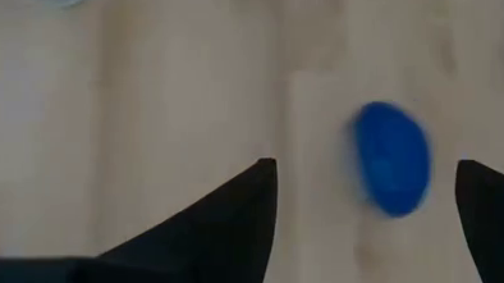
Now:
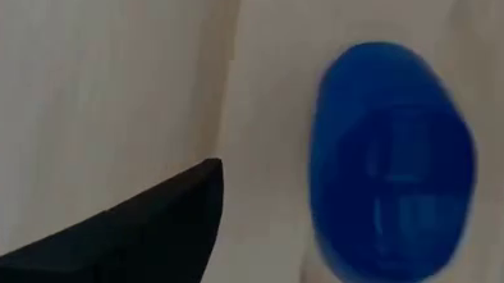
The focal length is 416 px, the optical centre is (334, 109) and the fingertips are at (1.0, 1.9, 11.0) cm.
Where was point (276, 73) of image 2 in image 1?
[320, 135]
